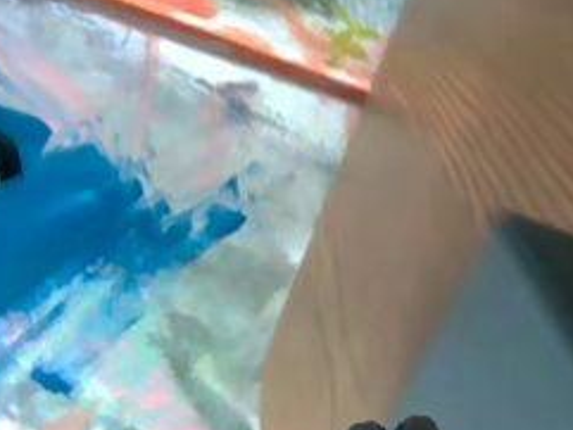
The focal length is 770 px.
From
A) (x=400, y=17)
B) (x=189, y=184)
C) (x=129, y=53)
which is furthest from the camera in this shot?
(x=189, y=184)

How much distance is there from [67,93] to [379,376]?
0.593m

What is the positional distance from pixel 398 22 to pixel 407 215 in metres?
0.358

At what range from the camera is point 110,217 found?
1.058 m

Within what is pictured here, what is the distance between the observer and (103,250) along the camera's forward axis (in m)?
1.076

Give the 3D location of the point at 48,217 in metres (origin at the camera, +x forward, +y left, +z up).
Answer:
(1.056, 0.306, -0.002)

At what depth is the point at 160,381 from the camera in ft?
3.796

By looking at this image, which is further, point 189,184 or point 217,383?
point 217,383

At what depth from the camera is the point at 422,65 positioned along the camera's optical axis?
749 millimetres

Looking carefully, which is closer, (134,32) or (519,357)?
(519,357)

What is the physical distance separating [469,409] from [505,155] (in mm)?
280

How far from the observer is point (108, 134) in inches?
39.91

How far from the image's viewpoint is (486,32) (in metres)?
0.593

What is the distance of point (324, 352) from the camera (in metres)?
0.783

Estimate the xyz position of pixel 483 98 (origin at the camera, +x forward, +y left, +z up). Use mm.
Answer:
(553, -146, 86)

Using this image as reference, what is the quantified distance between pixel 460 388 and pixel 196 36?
2.593 ft

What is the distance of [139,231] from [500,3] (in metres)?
0.633

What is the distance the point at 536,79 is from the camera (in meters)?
0.470

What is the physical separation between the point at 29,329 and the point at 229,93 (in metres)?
0.437

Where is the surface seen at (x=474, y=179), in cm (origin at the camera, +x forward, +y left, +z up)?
(52.0, -13.1, 2.5)

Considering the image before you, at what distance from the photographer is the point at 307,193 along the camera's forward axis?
3.440ft

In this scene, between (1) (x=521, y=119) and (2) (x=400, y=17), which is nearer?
(1) (x=521, y=119)

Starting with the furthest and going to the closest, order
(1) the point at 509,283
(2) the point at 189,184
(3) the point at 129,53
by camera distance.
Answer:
(2) the point at 189,184 → (3) the point at 129,53 → (1) the point at 509,283
